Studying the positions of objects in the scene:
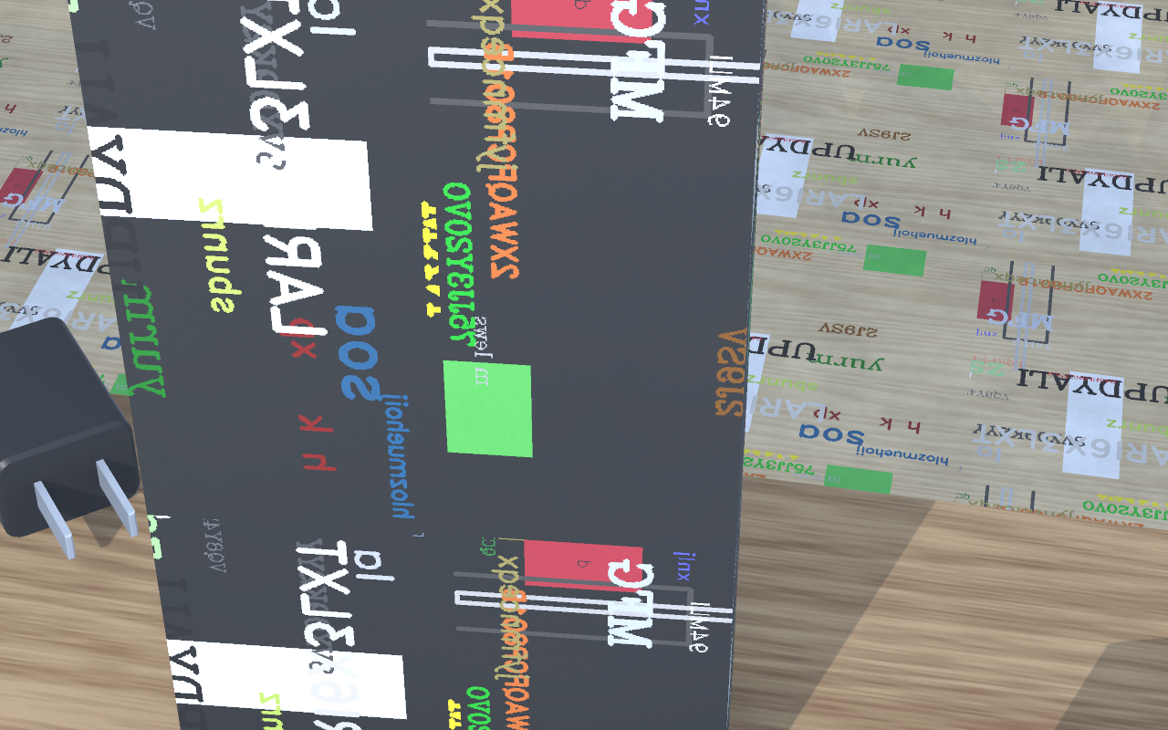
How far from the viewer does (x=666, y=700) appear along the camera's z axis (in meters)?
0.42

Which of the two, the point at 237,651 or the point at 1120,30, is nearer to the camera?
the point at 237,651

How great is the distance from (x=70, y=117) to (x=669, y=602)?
1687mm

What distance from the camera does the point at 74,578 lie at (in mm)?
488

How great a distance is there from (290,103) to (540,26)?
0.04 m

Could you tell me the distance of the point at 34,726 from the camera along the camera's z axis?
0.46m

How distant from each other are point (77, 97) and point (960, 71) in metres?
0.72

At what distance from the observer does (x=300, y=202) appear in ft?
1.18

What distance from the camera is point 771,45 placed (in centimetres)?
209.9

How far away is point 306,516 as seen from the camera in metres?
0.40

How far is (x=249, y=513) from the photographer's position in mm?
400

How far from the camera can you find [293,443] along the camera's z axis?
38.9cm

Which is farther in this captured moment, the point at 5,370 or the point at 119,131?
the point at 5,370

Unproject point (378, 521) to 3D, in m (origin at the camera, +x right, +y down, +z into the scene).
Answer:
(-0.032, 0.025, 0.398)

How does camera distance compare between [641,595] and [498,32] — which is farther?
[641,595]

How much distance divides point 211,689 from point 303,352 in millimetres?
78

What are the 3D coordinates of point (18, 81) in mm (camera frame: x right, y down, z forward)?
(-460, -231, 2060)
